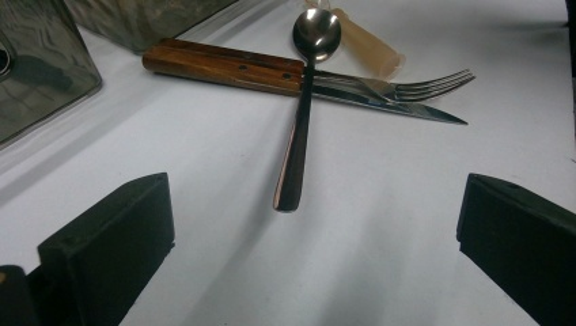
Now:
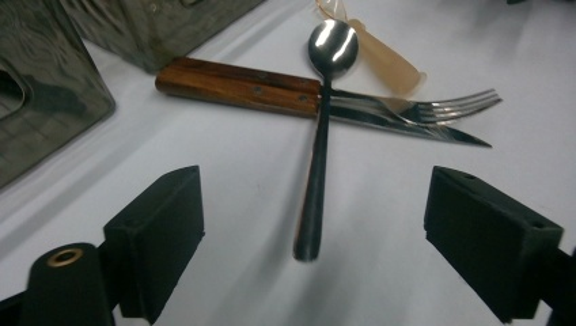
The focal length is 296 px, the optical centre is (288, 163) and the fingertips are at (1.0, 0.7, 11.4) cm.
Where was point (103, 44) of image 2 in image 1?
[92, 26]
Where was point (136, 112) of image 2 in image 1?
[123, 88]
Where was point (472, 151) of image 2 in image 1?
[449, 128]
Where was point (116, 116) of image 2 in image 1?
[102, 92]
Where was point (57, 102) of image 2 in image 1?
[42, 76]
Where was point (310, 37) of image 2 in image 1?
[295, 24]
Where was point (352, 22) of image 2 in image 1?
[335, 11]
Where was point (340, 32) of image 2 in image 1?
[323, 19]
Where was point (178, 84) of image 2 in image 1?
[165, 61]
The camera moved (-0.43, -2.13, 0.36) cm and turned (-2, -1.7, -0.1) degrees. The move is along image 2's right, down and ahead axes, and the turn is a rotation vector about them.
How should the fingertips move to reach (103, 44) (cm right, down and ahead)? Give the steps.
In image 1: (92, 26)
Lens distortion: small
Without the rotation = (92, 26) rotated by (2, 1.7, 0.1) degrees = (101, 16)
Disparity in y = 16 - 44 = -28 px
Pixels from centre = 16 - 163 = -147 px
Depth = (focal length * move down - pixels from centre * move ahead) / disparity = (296 * (-2.13) - (-147) * 0.36) / (-28) = (-630.48 - (-52.92)) / (-28) = -577.56 / (-28) = 20.6 cm
Right of the camera ~ -13.0 cm
Down from the camera ~ -8.4 cm
From the fingertips = (right, down, depth) - fingertips = (-13.0, -8.4, 20.6) - (1.0, 0.7, 11.4) = (-14.0, -9.1, 9.2) cm
Between the fingers? no
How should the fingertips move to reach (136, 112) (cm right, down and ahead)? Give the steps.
In image 1: (123, 88)
Lens distortion: small
Without the rotation = (123, 88) rotated by (2, 1.7, 0.1) degrees = (133, 78)
Disparity in y = 78 - 112 = -34 px
Pixels from centre = 78 - 163 = -85 px
Depth = (focal length * move down - pixels from centre * move ahead) / disparity = (296 * (-2.13) - (-85) * 0.36) / (-34) = (-630.48 - (-30.6)) / (-34) = -599.88 / (-34) = 17.6 cm
Right of the camera = (x - centre x) * depth / focal length = (136 - 288) * 17.6 / 296 = -9.0 cm
Down from the camera = (y - centre y) * depth / focal length = (112 - 163) * 17.6 / 296 = -3.0 cm
From the fingertips = (right, down, depth) - fingertips = (-9.0, -3.0, 17.6) - (1.0, 0.7, 11.4) = (-10.0, -3.7, 6.2) cm
Between the fingers? no
